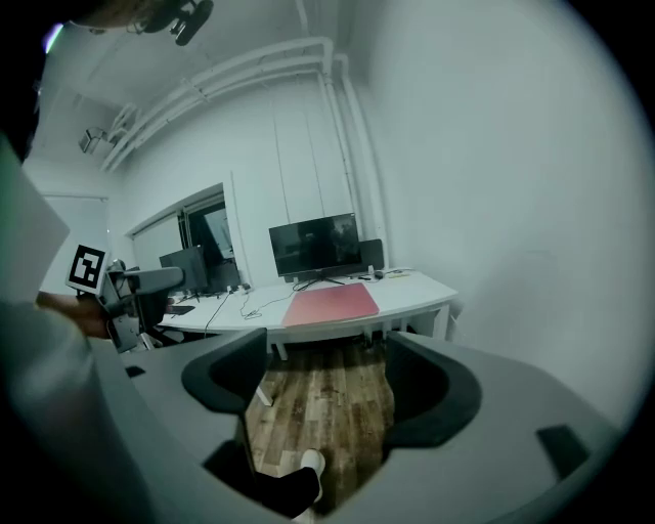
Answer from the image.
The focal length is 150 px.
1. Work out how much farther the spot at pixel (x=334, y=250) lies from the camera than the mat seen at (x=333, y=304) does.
Approximately 298 mm.
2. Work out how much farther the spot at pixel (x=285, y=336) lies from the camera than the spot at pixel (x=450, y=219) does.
Approximately 786 mm.
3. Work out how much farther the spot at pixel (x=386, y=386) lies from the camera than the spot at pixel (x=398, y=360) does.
Approximately 852 mm.
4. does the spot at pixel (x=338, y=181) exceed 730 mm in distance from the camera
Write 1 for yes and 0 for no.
1
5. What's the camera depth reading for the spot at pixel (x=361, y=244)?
Approximately 1161 mm.
